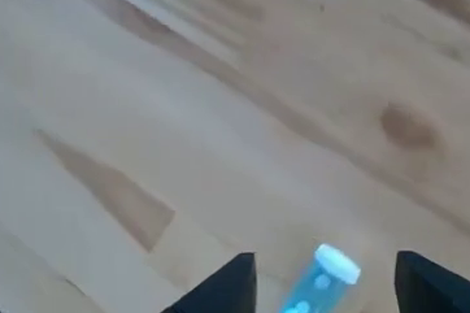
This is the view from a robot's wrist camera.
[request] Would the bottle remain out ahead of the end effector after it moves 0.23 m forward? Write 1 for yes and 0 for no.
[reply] 0
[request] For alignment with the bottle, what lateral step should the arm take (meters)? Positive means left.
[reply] +0.002
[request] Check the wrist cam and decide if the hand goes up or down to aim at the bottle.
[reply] down
